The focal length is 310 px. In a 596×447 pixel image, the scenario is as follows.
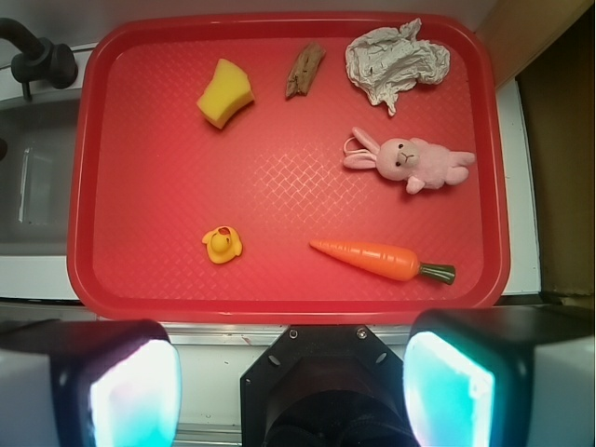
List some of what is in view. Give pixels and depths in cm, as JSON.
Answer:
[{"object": "carrot", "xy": [377, 260], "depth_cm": 27.0}, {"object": "red tray", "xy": [159, 234], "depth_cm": 30.2}]

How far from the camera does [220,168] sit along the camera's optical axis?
305 millimetres

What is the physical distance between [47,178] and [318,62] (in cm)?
31.2

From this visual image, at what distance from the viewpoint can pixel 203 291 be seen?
0.972 feet

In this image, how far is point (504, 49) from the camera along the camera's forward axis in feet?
0.900

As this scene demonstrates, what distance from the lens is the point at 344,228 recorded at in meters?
0.296

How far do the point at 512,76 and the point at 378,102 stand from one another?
134mm

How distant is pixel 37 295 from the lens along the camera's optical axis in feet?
0.993

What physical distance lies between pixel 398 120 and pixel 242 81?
0.158 metres

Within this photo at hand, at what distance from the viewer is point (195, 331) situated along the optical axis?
11.57 inches

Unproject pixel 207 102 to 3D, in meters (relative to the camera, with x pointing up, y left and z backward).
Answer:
(0.121, 0.073, -0.294)

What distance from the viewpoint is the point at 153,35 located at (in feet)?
1.028

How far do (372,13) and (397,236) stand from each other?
23.1 cm

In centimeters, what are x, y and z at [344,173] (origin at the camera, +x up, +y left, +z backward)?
(5.3, -5.9, -30.0)

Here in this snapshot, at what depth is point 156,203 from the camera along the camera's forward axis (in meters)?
0.305
